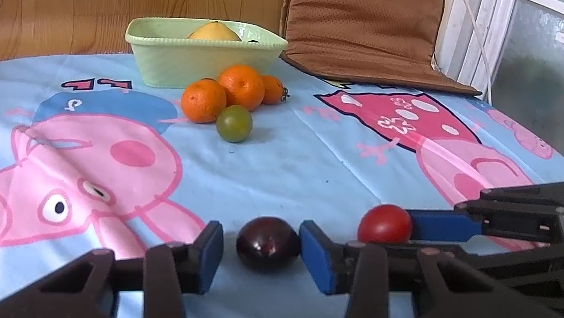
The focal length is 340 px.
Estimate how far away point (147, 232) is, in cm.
15.9
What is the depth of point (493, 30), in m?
0.557
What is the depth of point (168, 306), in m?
0.067
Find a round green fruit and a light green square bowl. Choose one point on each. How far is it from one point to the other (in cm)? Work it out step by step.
Round green fruit: pixel (236, 120), depth ≈ 23.9 cm
Light green square bowl: pixel (168, 59), depth ≈ 30.3 cm
Difference in the image plane ≈ 9.7 cm
Depth difference = 30.3 - 23.9 = 6.4 cm
Distance = √(difference in the image plane² + depth difference²) = √(9.7² + 6.4²) = 11.6 cm
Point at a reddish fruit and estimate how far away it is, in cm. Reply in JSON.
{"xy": [388, 224], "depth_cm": 16.2}
